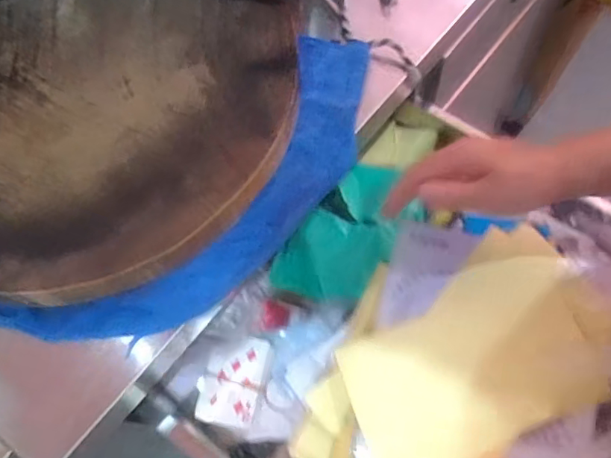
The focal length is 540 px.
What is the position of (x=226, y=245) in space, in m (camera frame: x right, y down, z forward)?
(-0.061, 0.014, 0.433)

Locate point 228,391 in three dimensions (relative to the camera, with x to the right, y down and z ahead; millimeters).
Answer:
(-75, 163, 530)

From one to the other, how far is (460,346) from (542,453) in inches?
4.20

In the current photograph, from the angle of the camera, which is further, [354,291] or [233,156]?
[354,291]

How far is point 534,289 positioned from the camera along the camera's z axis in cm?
45.8

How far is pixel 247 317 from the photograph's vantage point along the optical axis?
522 mm

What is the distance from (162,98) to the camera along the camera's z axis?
45.6 cm

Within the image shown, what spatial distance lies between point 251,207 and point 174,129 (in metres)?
0.09

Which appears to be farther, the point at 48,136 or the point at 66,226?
the point at 48,136

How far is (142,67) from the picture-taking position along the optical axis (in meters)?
0.47

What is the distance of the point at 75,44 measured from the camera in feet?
1.58

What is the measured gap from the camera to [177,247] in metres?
0.40

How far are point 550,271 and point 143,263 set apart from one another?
34.2 centimetres

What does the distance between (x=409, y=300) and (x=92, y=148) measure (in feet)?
0.95

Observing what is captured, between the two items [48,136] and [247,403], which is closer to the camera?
[48,136]

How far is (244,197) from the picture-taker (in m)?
0.43

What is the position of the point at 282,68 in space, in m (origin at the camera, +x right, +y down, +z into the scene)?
(-0.017, -0.130, 0.458)

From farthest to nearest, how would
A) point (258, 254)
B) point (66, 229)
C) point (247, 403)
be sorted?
point (247, 403) > point (258, 254) > point (66, 229)

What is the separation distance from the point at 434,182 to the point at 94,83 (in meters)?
0.29

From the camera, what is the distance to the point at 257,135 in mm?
437

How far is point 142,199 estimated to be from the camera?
1.360 feet

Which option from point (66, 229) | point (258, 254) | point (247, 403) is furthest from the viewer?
point (247, 403)

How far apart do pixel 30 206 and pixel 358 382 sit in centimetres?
29.5
